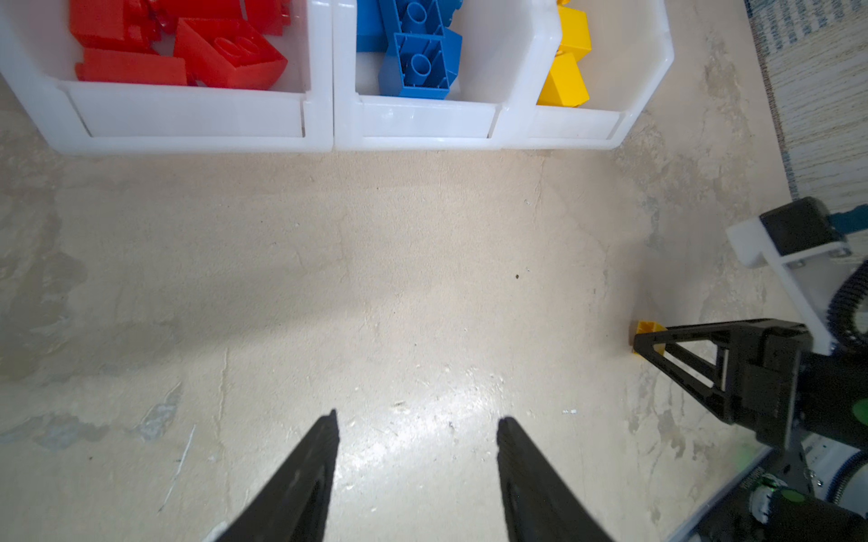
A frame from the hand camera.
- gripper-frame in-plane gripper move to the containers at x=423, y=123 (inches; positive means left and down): [-0.2, -3.0]
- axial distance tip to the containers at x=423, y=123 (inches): 5.5
